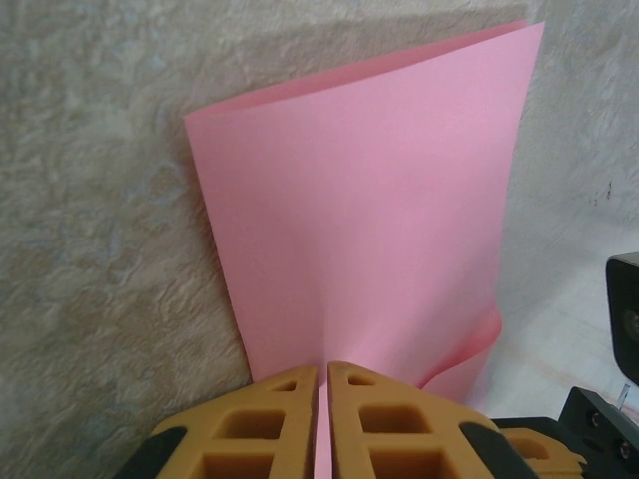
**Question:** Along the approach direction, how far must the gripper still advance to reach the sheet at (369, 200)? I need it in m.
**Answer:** 0.009 meters

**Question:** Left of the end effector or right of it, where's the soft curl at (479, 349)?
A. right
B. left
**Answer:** A

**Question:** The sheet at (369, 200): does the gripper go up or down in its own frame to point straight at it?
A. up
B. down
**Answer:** A

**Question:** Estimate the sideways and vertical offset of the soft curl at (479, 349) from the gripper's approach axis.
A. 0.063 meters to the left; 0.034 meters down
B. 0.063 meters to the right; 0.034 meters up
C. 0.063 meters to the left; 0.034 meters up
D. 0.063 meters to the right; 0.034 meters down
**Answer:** D

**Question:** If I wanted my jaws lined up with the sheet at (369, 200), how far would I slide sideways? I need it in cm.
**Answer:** 1.1 centimeters to the right

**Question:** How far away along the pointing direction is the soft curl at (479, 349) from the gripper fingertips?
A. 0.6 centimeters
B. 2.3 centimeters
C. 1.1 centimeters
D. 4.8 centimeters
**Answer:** D

